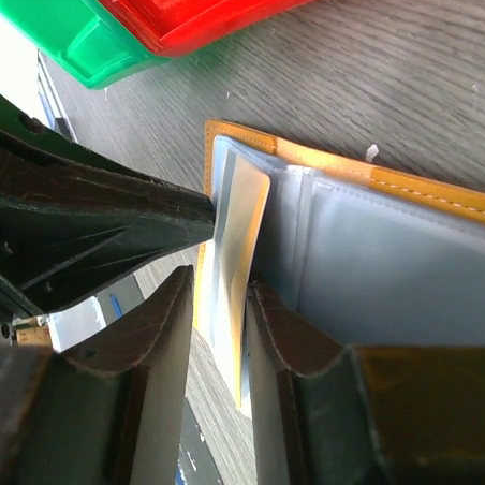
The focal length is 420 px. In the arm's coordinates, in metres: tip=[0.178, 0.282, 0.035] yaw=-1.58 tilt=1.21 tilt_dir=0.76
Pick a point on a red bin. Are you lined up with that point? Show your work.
Red bin: at (176, 10)
Spot straight below the gripper: (269, 271)
Gap right in the picture ~ 0.009 m (measured in the arm's xy plane; from this camera angle, the point appears left of the landing spot)
Gap up in the picture ~ 0.083 m
Picture right, in the arm's axes = (cos(yaw), sin(yaw)) = (cos(-1.58), sin(-1.58)) = (-0.009, -1.000)
Picture up, in the arm's axes = (-sin(yaw), cos(yaw)) = (1.000, -0.009)
Move = gap right * picture right + gap up * picture up = 0.009 * (-0.009, -1.000) + 0.083 * (1.000, -0.009) = (0.083, -0.010) m
Target = tip + move = (0.178, 0.282) + (0.083, -0.010) = (0.261, 0.272) m
Length of the move = sqrt(0.083**2 + (-0.010)**2) = 0.084 m
Lined up (within 0.02 m)? 0.084 >= 0.02, so no
